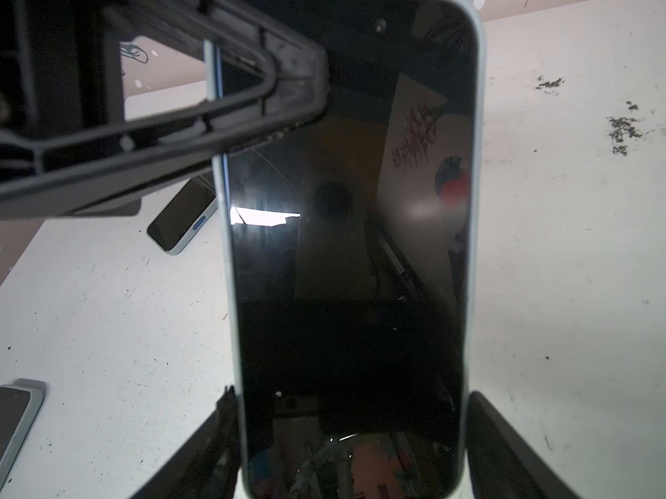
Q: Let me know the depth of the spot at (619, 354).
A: 0.185 meters
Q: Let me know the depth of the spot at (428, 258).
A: 0.079 meters
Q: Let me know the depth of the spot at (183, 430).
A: 0.275 meters
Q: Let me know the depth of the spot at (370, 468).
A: 0.086 meters
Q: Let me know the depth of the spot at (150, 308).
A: 0.354 meters
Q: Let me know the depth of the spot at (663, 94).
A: 0.249 meters
